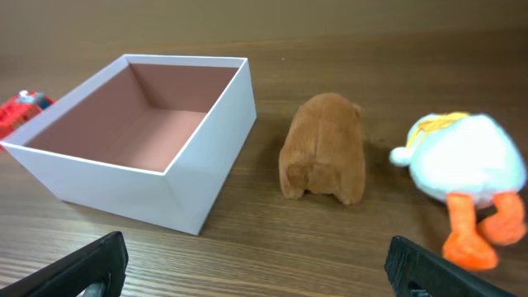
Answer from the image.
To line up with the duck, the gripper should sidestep right.
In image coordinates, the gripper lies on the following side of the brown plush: left.
